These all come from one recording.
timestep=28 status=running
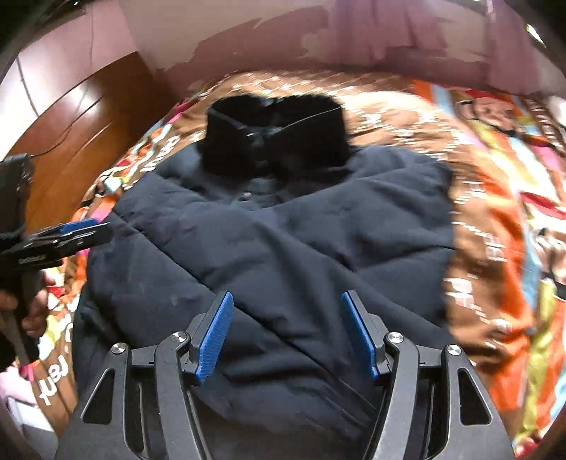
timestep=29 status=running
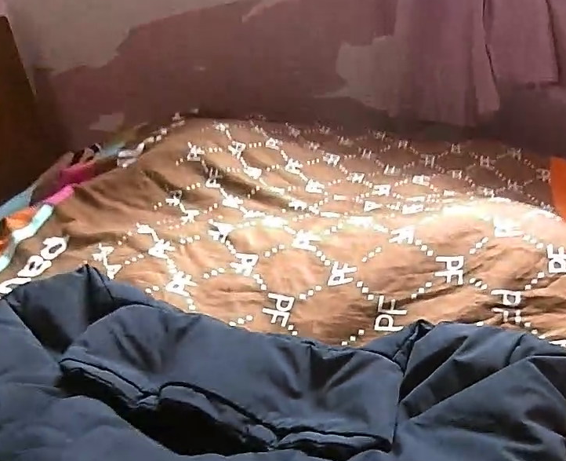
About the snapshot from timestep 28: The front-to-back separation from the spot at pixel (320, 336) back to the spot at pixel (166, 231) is seven centimetres.
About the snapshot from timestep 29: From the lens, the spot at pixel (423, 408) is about twenty-nine centimetres away.
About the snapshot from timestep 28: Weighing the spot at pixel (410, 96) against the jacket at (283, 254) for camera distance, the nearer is the jacket at (283, 254).
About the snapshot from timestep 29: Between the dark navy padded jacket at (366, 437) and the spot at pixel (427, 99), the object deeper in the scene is the spot at pixel (427, 99).
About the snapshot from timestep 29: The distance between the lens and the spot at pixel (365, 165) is eighty-three centimetres.
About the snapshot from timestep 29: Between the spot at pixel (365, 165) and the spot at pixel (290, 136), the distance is eighteen centimetres.
